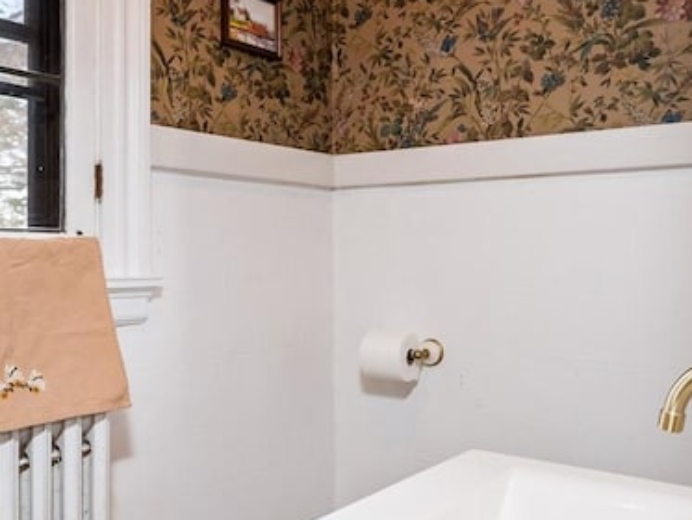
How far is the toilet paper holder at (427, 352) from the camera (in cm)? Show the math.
Opposite edges: (405, 354), (444, 354)
Actual size: about 9.5 cm
Apparent size = 444 - 405 = 39 px
Focal length: about 730 px
Distance = focal length * actual size / apparent size = 730 * 9.5 / 39 = 177.8 cm
